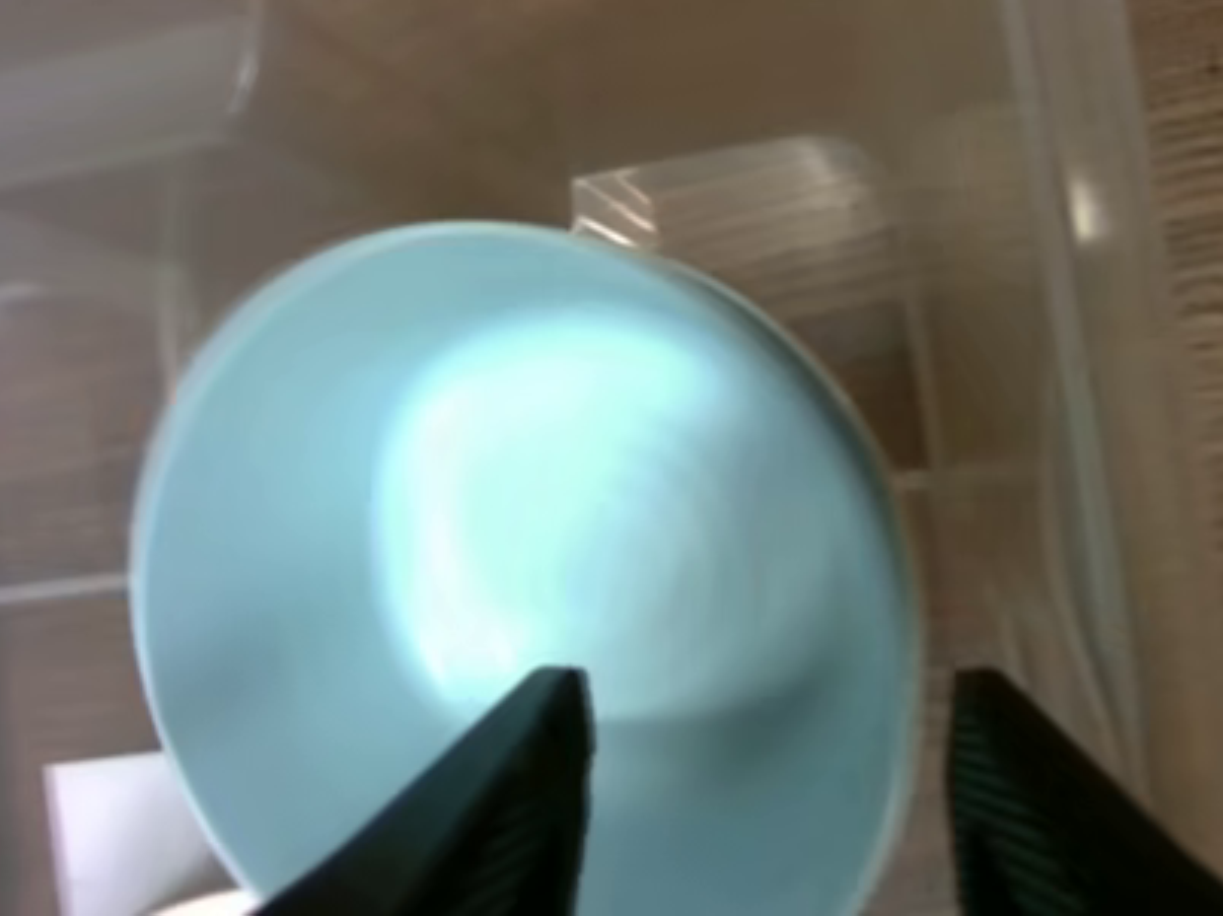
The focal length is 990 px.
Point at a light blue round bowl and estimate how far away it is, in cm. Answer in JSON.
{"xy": [512, 464], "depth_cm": 18.0}
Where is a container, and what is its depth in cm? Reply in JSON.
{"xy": [53, 47], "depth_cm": 24.7}
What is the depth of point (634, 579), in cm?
17.8
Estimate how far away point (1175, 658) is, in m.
0.20
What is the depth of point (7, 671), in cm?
24.6
